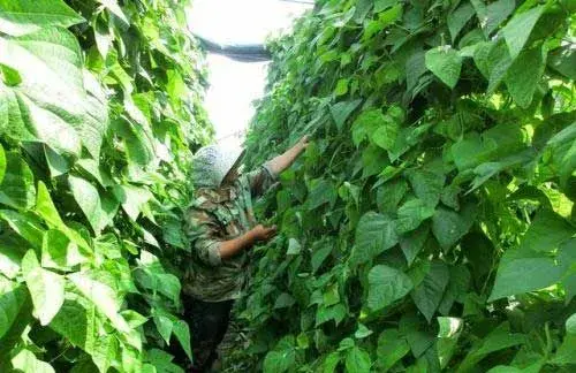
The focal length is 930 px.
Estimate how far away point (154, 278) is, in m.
3.422
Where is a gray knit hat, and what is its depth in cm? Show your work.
Pixel: (214, 164)
Opposite edges: (194, 179), (240, 147)
Size in pixels = sqrt((240 - 194)**2 + (179 - 147)**2) = 56 px
Actual size ~ 27.7 cm
Distance = focal length * actual size / size in pixels = 930 * 27.7 / 56 = 460.0 cm
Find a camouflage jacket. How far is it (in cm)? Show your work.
Pixel: (218, 228)
Opposite edges: (201, 298), (241, 175)
Size in pixels = sqrt((241 - 201)**2 + (298 - 175)**2) = 129 px
Actual size ~ 64.7 cm
Distance = focal length * actual size / size in pixels = 930 * 64.7 / 129 = 466.4 cm
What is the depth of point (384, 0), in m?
3.248
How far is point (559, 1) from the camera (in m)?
2.514
